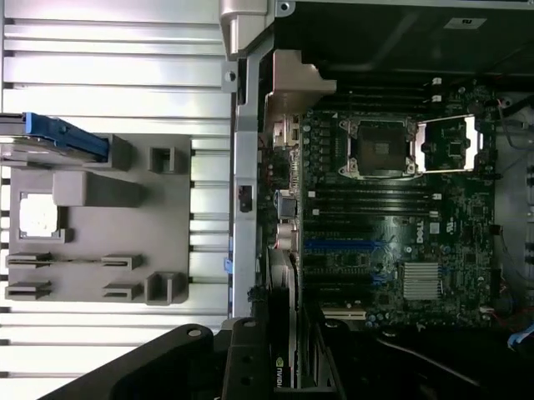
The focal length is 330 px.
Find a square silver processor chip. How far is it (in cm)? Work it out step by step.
Pixel: (37, 214)
Opposite edges: (38, 193), (38, 237)
Apparent size = 237 − 193 = 44 px
Physical size ≈ 5.1 cm
Depth = focal length × physical size ÷ apparent size = 330 × 5.1 ÷ 44 = 38.2 cm
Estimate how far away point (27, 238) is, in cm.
38.4
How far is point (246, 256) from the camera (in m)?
0.24
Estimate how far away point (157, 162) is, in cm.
37.5
